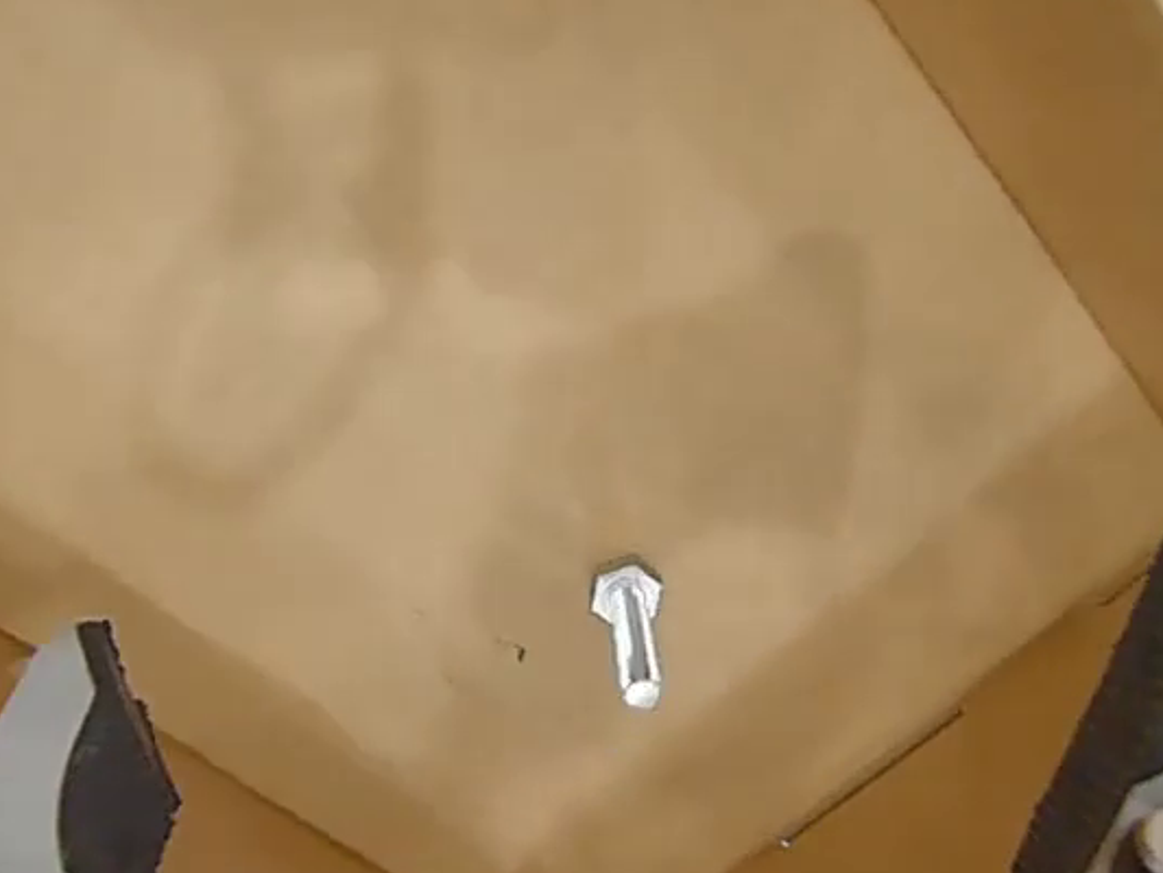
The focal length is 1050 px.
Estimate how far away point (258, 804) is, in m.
0.236
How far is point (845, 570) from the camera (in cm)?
22.7
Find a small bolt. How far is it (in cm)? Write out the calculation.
Pixel: (625, 629)
Edge pixels: (627, 557), (627, 708)
Size in the image = 708 - 557 = 151 px
Physical size ~ 3.1 cm
Distance = focal length * physical size / size in the image = 1050 * 3.1 / 151 = 21.6 cm
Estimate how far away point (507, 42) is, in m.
0.171
